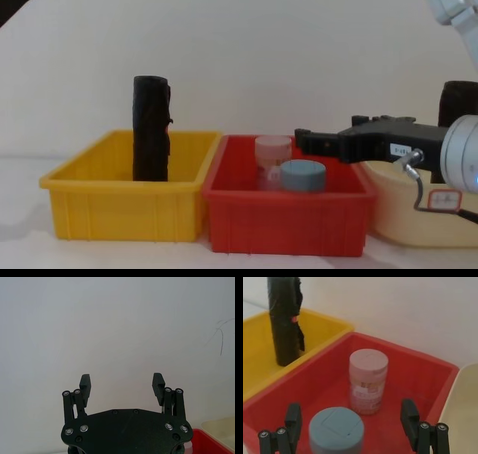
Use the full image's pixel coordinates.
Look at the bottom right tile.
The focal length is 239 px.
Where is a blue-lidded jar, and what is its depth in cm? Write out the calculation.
Pixel: (336, 431)
Edges: (309, 436), (363, 429)
Size in the image = sqrt((363 - 309)**2 + (436 - 429)**2) = 54 px
True size ~ 4.7 cm
Depth = focal length * true size / size in the image = 239 * 4.7 / 54 = 20.8 cm
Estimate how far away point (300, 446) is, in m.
0.295
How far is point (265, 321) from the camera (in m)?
0.460
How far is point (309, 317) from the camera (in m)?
0.458
